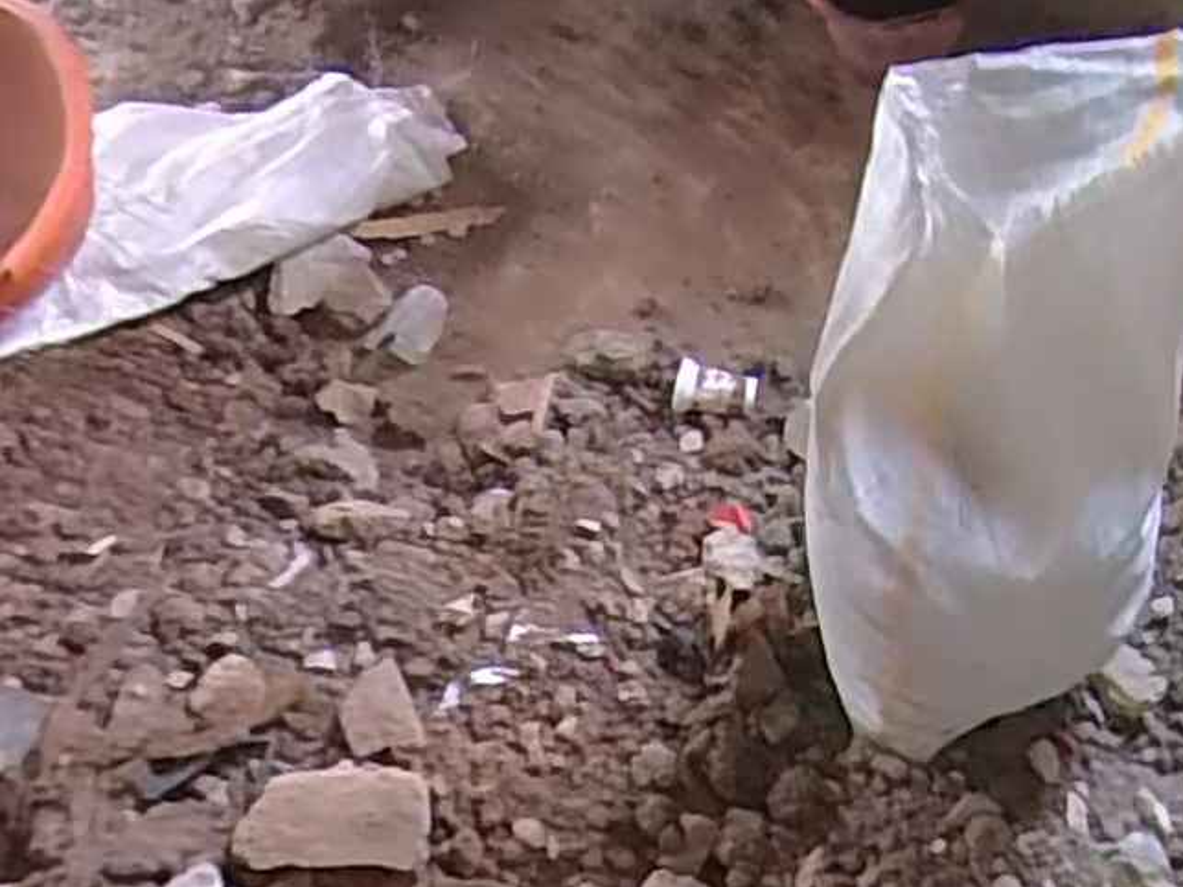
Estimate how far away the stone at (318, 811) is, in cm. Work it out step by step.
Edges: (234, 828), (431, 830)
Real span ≈ 16.7 cm
Span in pixels = sqrt((431 - 234)^2 + (830 - 828)^2) = 197 px
Focal length ≈ 1250 px
Distance from the camera = focal length * real span / span in pixels = 1250 * 16.7 / 197 = 106.0 cm
